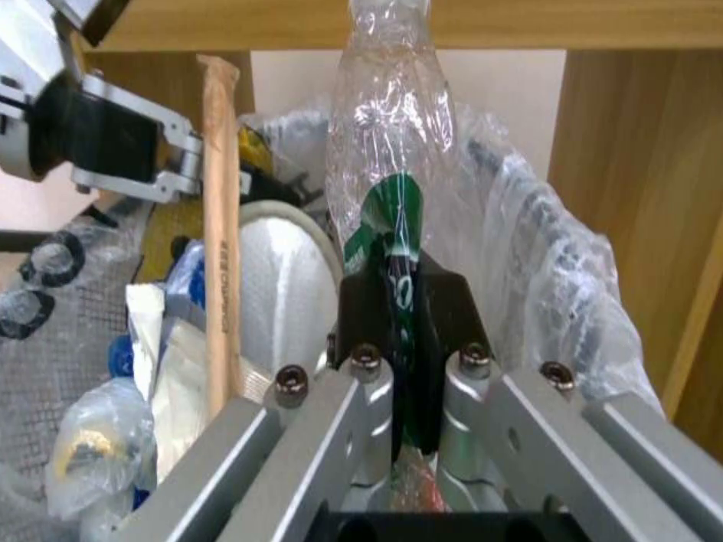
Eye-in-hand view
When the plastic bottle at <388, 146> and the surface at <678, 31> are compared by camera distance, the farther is the surface at <678, 31>.
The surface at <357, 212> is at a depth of 5.3 inches.
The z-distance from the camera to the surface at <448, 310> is 4.3 inches.
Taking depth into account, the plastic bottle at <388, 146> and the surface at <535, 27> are 8.6 inches apart.
